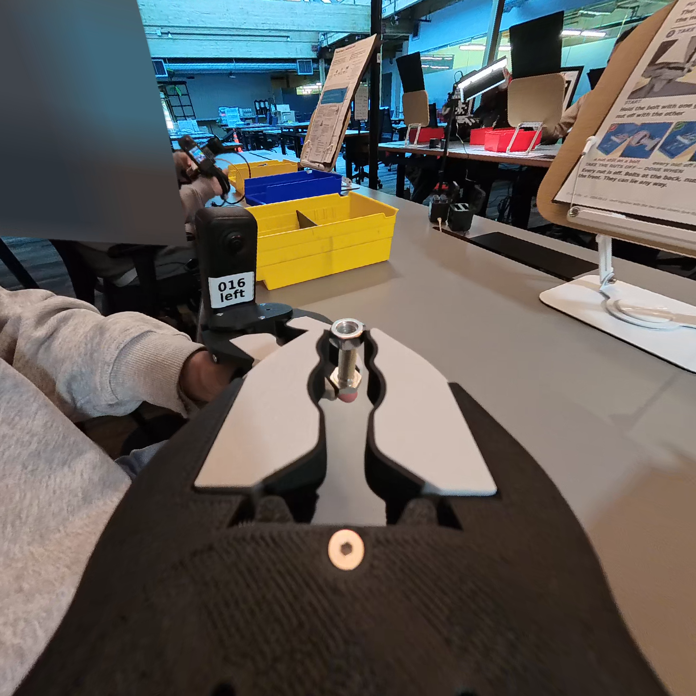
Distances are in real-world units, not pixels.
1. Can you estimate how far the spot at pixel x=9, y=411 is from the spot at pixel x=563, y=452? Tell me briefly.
18.8 inches or so.
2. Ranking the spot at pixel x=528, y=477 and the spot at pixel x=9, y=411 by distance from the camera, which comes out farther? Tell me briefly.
The spot at pixel x=9, y=411.
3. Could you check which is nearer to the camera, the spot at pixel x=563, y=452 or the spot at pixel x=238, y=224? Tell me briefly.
Should be the spot at pixel x=238, y=224.
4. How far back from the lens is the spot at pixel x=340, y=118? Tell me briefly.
Close to 44.9 inches.
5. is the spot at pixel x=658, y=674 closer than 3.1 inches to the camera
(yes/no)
no
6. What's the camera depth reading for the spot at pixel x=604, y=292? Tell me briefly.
Roughly 18.6 inches.
